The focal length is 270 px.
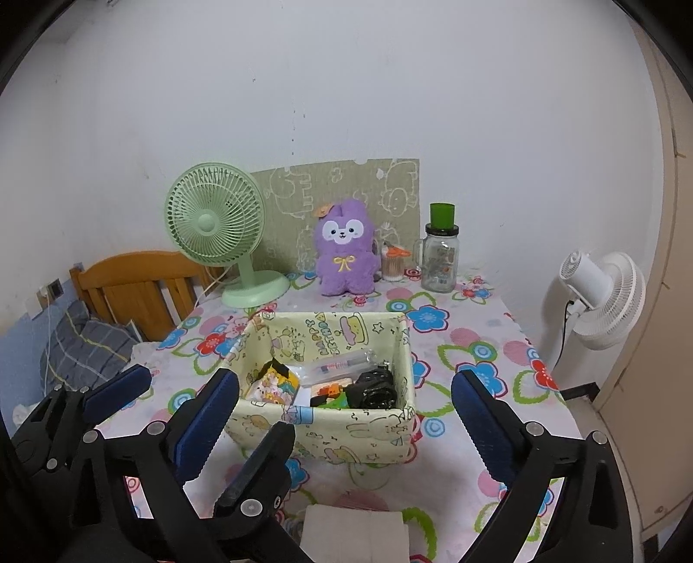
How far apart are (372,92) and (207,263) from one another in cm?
53.6

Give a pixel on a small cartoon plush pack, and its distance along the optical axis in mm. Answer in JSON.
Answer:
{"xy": [273, 386], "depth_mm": 299}

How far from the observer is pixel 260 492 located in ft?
0.23

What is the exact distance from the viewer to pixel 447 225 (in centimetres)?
49.0

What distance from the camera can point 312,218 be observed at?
0.65m

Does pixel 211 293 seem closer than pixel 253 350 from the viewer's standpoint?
No

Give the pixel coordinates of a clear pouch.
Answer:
(342,364)

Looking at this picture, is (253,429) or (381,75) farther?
(381,75)

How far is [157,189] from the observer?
62.0 centimetres

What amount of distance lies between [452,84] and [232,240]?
61.4cm

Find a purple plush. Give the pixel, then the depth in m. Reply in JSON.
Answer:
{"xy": [344, 251], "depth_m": 0.555}

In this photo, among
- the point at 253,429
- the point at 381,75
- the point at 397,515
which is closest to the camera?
the point at 397,515

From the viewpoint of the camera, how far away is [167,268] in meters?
0.71

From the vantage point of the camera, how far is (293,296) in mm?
594

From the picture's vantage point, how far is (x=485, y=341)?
0.39 m

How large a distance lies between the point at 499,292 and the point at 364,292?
42.7 cm

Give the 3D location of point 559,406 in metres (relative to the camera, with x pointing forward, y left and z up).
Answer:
(0.249, -0.289, -0.148)

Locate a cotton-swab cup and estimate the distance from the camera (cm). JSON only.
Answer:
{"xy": [392, 266], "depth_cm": 60.2}

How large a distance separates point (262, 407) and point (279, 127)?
2.008 feet

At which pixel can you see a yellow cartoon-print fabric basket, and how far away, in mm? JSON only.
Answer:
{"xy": [329, 433], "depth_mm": 213}

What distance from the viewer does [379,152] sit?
557 mm

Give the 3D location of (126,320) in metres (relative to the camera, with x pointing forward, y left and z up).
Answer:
(0.849, 0.922, -0.101)
